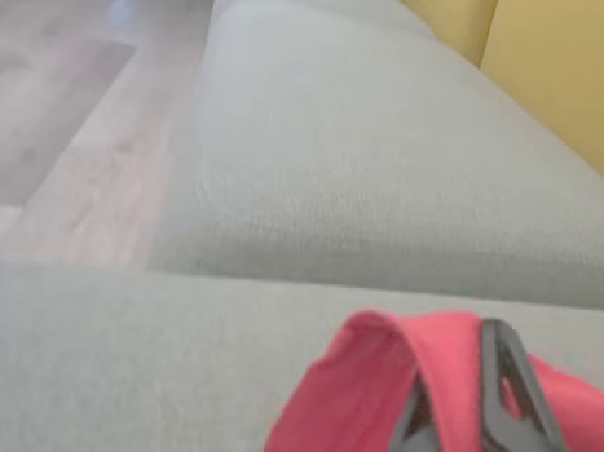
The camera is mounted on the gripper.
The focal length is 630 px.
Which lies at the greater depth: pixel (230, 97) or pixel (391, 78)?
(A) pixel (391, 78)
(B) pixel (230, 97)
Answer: A
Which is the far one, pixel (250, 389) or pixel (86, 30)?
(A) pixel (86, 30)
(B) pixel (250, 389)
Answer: A
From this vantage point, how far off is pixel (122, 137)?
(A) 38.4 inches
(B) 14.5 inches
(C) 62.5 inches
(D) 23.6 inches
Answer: C
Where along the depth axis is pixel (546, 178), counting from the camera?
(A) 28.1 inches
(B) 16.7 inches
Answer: A
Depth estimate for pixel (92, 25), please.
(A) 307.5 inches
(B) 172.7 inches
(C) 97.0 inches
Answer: C
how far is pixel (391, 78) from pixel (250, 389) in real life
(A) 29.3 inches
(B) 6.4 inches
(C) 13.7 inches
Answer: A
